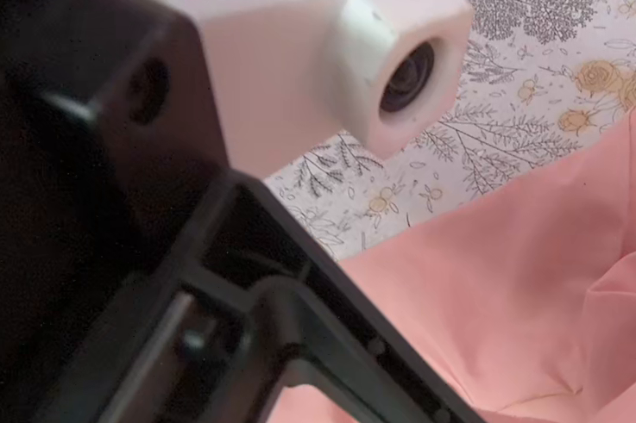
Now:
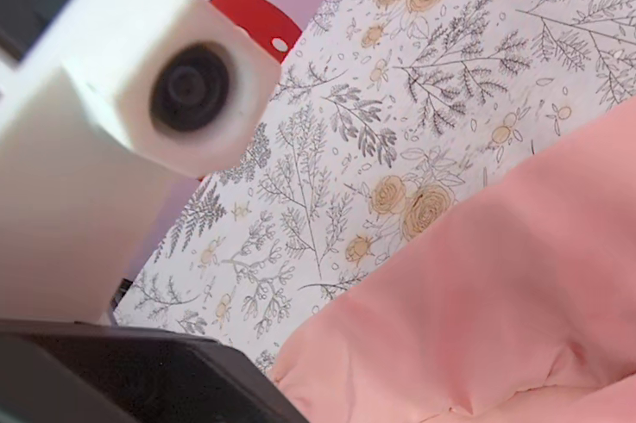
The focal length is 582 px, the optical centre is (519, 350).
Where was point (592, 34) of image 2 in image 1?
[458, 133]
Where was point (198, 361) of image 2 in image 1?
moved
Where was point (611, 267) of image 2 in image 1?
[480, 325]
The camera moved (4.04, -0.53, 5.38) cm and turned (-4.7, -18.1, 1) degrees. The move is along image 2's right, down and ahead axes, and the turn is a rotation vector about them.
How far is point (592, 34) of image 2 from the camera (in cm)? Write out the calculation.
Same point in image 1: (458, 133)
Lens distortion: small, but non-square pixels can throw off triangulation
Depth by eye ≈ 34.3 cm
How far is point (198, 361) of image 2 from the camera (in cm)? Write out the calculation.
Same point in image 1: it moved, so can't triangulate
Depth by eye ≈ 14.0 cm
